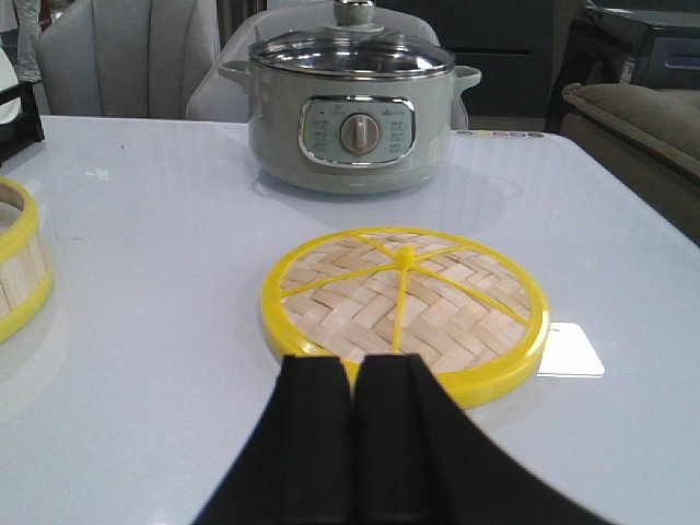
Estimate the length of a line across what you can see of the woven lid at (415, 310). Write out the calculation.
True span ≈ 21.2 cm
Edge pixels: (269, 274), (544, 342)
Apparent span = √((544 - 269)² + (342 - 274)²) = 283 px
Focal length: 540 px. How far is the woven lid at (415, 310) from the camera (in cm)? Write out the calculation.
Depth = focal length · true span / apparent span = 540 · 21.2 / 283 = 40.5 cm
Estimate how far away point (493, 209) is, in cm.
61.3
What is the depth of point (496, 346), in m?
0.36
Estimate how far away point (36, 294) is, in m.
0.41
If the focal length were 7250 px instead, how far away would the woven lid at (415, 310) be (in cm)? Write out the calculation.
Depth = focal length · true span / apparent span = 7250 · 21.2 / 283 = 543.1 cm
